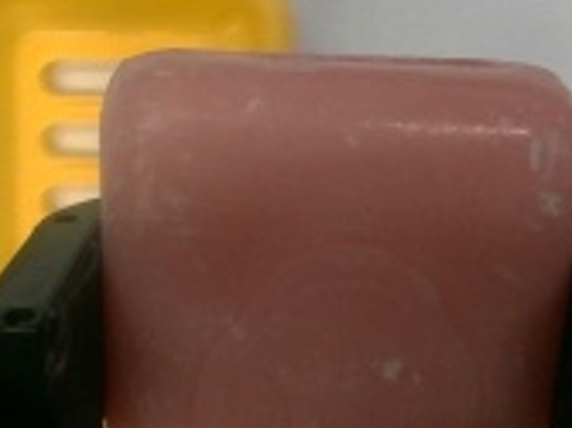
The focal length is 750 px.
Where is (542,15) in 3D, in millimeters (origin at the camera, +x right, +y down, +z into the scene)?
(73, -57, 218)

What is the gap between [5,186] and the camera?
0.201m

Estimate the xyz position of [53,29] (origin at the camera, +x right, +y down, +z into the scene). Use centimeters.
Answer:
(-6.3, -5.0, 20.0)

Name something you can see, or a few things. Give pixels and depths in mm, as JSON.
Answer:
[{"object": "pink soap bar", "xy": [344, 326], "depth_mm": 72}]

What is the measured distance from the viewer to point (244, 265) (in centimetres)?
7.1

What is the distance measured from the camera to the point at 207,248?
71 millimetres

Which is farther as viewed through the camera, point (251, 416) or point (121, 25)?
point (121, 25)

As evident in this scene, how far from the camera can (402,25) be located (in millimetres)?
217

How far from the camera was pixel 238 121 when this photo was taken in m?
0.068

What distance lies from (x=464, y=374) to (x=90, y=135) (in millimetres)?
154

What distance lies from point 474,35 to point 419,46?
16mm

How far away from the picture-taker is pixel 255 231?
7.0cm

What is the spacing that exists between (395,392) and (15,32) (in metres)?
0.165

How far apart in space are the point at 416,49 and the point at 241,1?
0.193 ft

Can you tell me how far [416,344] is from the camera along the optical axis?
73 millimetres

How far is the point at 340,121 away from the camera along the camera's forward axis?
0.069 metres

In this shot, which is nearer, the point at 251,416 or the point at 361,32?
the point at 251,416
